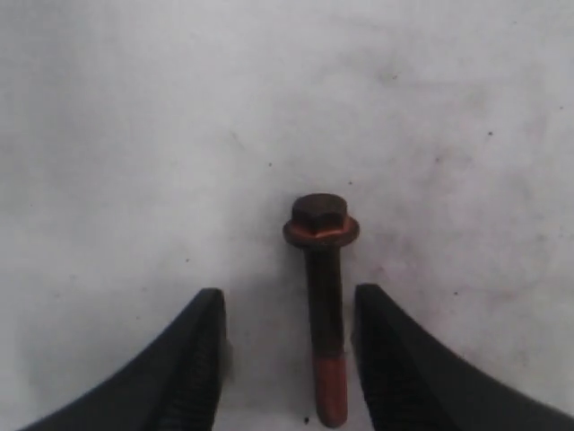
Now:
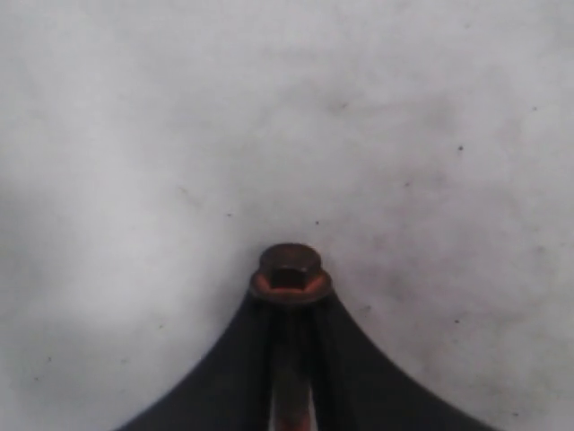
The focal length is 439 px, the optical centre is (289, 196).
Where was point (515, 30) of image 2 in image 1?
[556, 33]
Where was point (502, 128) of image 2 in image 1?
[529, 122]
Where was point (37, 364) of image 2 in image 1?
[62, 279]
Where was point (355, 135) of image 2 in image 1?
[398, 106]
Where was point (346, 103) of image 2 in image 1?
[396, 75]
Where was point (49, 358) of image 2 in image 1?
[76, 276]
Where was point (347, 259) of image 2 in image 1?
[370, 221]
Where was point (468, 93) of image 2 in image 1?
[505, 84]
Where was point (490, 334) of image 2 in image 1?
[483, 309]
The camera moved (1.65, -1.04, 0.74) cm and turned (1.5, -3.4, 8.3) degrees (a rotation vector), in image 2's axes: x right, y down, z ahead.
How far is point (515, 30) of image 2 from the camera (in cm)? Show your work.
Same point in image 1: (556, 33)
Lens distortion: small
With the camera's turn undone = (556, 33) rotated by (-1.5, 3.4, -8.3) degrees = (563, 1)
Shift in x = 563 - 515 = 48 px
Pixels from centre = 563 - 289 = 274 px
Depth = (focal length * move right - pixels from centre * move ahead) / shift = (439 * 1.65 - 274 * 0.74) / 48 = (724.35 - 202.76) / 48 = 521.59 / 48 = 10.9 cm
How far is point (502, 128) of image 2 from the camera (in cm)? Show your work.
Same point in image 1: (529, 122)
Lens distortion: small
With the camera's turn undone = (529, 122) rotated by (-1.5, 3.4, -8.3) degrees = (550, 95)
Shift in x = 550 - 502 = 48 px
Pixels from centre = 550 - 289 = 261 px
Depth = (focal length * move right - pixels from centre * move ahead) / shift = (439 * 1.65 - 261 * 0.74) / 48 = (724.35 - 193.14) / 48 = 531.21 / 48 = 11.1 cm
